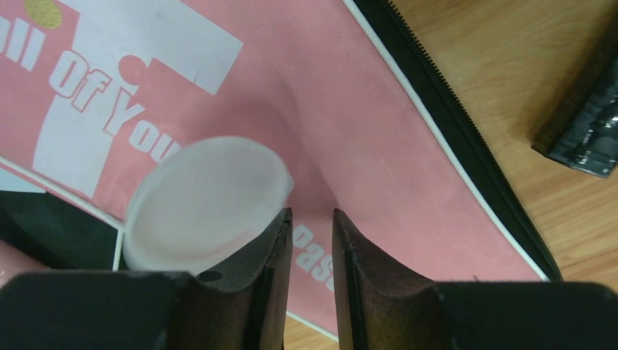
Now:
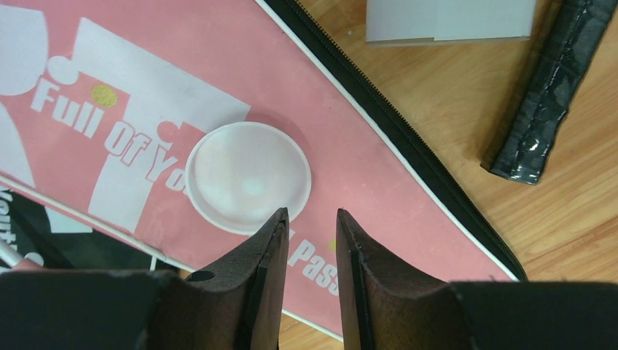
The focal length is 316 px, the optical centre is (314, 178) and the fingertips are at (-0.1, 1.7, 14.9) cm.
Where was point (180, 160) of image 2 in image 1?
[148, 110]
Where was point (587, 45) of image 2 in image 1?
out of view
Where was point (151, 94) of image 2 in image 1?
[109, 14]
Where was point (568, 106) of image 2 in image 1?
out of view
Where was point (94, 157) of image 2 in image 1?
[36, 96]
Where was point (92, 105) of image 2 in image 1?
[28, 24]
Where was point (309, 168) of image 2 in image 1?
[312, 132]
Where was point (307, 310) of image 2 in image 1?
[302, 306]
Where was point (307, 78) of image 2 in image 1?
[322, 8]
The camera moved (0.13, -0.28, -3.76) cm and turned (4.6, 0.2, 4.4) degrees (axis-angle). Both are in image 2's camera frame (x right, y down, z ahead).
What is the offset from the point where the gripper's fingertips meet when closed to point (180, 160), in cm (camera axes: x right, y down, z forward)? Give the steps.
Same point in image 1: (148, 110)
Lens distortion: small
With the camera's turn undone = (148, 110) rotated by (-4.6, -0.2, -4.4) degrees = (145, 149)
Shift in x = 145 - 180 = -35 px
Pixels from centre = 145 - 314 = -169 px
Depth = (focal length · move right - pixels from centre · move ahead) / shift = (316 · 0.13 - (-169) · (-3.76)) / (-35) = (41.08 - 635.44) / (-35) = -594.36 / (-35) = 17.0 cm
Right of the camera = (x - centre x) · depth / focal length = (180 - 314) · 17.0 / 316 = -7.2 cm
Down from the camera = (y - centre y) · depth / focal length = (160 - 178) · 17.0 / 316 = -1.0 cm
Offset = (right, down, depth) - fingertips = (-7.2, -1.0, 17.0) - (-0.1, 1.7, 14.9) = (-7.1, -2.7, 2.1) cm
Would closing now pinch that exact spot? no
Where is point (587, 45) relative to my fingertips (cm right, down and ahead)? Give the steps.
Same point in image 1: out of view, so can't triangulate
Depth ≈ 14.4 cm
Right of the camera ≈ 12.6 cm
Down from the camera ≈ -6.1 cm
Offset = (right, down, depth) - fingertips = (12.6, -6.1, 14.4) - (-0.1, 1.7, 14.9) = (12.7, -7.8, -0.5) cm
Would closing now pinch that exact spot? no
